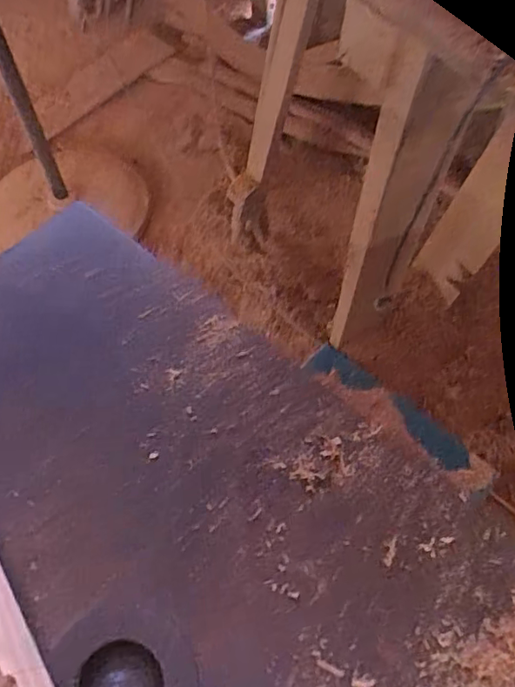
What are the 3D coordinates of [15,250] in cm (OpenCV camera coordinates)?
(-21.1, -8.1, 48.3)

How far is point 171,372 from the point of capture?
420 millimetres

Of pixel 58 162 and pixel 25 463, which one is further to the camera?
pixel 58 162

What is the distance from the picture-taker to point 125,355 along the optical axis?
42.7 cm

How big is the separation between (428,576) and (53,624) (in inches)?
9.13

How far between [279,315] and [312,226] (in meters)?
0.341

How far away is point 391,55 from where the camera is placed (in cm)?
66.2

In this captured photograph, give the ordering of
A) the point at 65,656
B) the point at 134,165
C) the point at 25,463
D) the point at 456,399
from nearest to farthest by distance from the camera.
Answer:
the point at 65,656 → the point at 25,463 → the point at 456,399 → the point at 134,165

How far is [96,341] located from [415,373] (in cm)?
93.8

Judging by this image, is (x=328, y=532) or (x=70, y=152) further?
(x=70, y=152)

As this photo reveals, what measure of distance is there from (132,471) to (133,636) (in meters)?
0.102

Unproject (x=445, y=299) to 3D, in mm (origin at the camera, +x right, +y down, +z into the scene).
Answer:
(426, -98, 1253)

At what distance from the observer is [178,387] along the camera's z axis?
413 millimetres

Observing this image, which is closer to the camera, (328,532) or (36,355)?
(328,532)

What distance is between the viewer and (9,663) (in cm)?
28.6

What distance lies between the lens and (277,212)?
1.531 meters

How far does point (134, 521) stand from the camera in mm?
365

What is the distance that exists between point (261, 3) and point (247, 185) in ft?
3.123

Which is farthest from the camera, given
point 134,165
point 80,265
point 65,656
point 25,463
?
point 134,165

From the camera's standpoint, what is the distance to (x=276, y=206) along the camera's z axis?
4.961ft

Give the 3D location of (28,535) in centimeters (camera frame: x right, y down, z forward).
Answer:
(-14.8, 12.5, 35.7)

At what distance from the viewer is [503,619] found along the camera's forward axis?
1.093 ft

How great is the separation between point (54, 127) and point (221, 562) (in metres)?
1.931
